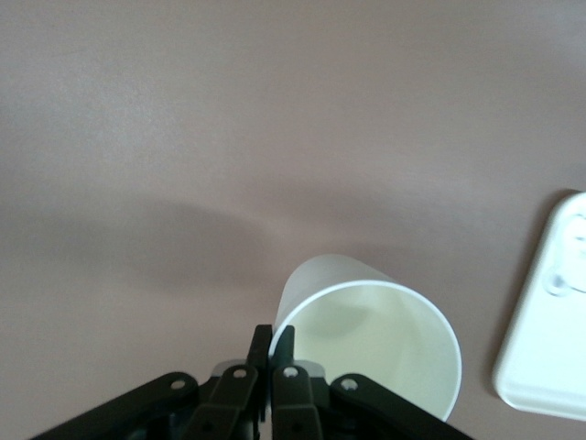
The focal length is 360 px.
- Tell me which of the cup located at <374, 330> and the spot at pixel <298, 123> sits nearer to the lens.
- The cup located at <374, 330>.
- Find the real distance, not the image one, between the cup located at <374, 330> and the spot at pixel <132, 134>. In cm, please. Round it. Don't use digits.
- Twenty-three centimetres.
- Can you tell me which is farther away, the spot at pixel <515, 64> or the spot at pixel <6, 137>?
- The spot at pixel <515, 64>.
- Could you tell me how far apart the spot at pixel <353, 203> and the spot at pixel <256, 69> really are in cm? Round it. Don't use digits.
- Thirteen centimetres.
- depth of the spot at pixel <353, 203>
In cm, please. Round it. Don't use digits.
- Thirty-one centimetres.
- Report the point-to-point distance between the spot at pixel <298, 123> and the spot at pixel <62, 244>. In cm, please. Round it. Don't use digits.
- Twenty-one centimetres.
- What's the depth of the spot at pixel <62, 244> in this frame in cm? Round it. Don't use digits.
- Twenty-eight centimetres.
